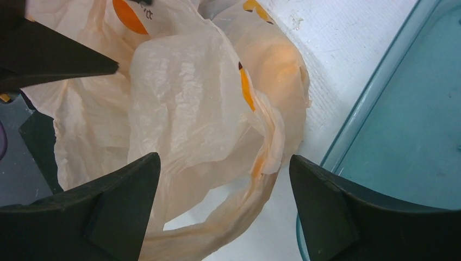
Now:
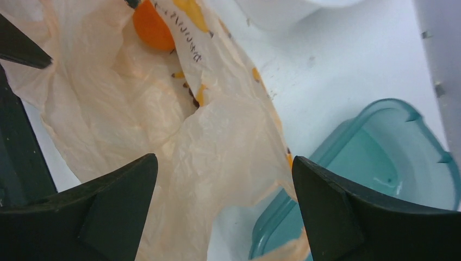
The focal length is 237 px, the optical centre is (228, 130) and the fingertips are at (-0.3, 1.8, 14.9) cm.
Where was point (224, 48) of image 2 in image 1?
out of view
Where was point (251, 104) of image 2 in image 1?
[199, 30]
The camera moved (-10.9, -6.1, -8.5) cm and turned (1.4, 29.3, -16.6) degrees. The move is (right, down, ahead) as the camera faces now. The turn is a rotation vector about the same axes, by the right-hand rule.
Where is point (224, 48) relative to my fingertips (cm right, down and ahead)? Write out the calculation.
Match in image 1: out of view, so can't triangulate
Estimated depth: about 22.3 cm
Right of the camera = (x - centre x) * depth / focal length = (224 - 228) * 22.3 / 237 = -0.4 cm
Down from the camera = (y - centre y) * depth / focal length = (48 - 130) * 22.3 / 237 = -7.7 cm
Offset = (right, down, depth) - fingertips = (-0.4, -7.7, 22.3) - (-0.3, 1.8, 14.9) = (-0.1, -9.5, 7.4) cm
If I closed now, would that point be between the fingertips? no
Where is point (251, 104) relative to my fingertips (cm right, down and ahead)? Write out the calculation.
Match in image 1: (199, 30)
Lens distortion: small
Corrected for the turn = (199, 30) rotated by (-1.4, -29.3, 16.6) degrees = (96, -5)
Shift in x = 96 - 251 = -155 px
Pixels from centre = 96 - 228 = -132 px
Depth = (focal length * move right - pixels from centre * move ahead) / shift = (237 * (-10.9) - (-132) * (-8.5)) / (-155) = (-2583.3 - 1122) / (-155) = -3705.3 / (-155) = 23.9 cm
Right of the camera = (x - centre x) * depth / focal length = (251 - 228) * 23.9 / 237 = 2.3 cm
Down from the camera = (y - centre y) * depth / focal length = (104 - 130) * 23.9 / 237 = -2.6 cm
Offset = (right, down, depth) - fingertips = (2.3, -2.6, 23.9) - (-0.3, 1.8, 14.9) = (2.6, -4.4, 9.0) cm
If I closed now, would that point be between the fingertips? no
